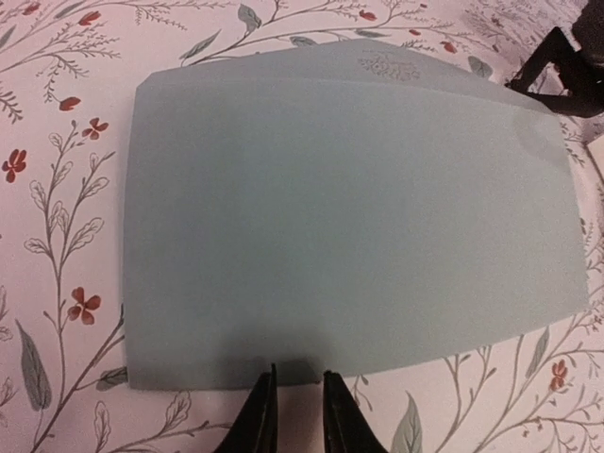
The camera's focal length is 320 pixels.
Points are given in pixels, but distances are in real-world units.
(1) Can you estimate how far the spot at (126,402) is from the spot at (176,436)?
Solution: 20 millimeters
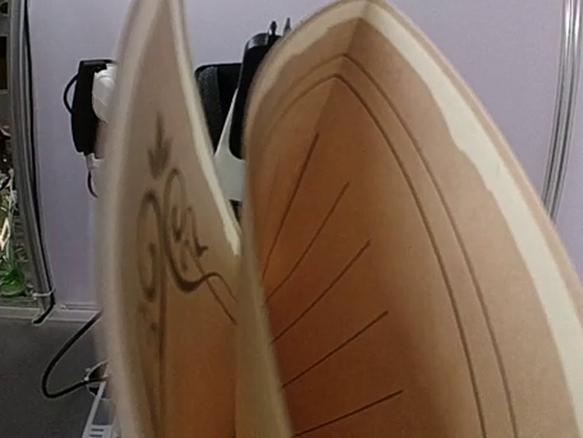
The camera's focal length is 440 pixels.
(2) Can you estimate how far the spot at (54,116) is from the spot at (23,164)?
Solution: 99 millimeters
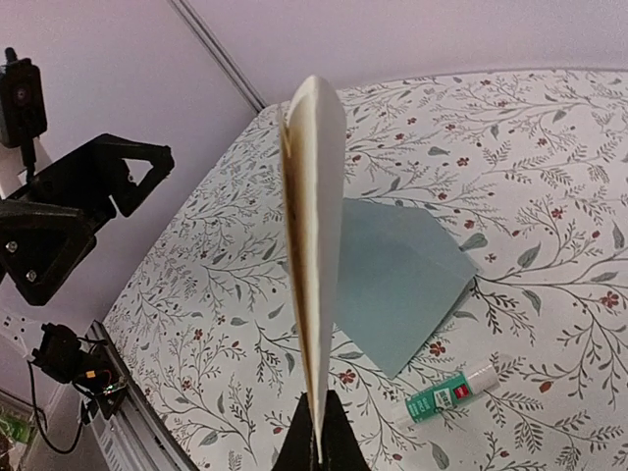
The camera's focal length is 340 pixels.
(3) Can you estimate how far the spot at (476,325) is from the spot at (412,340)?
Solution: 59 millimeters
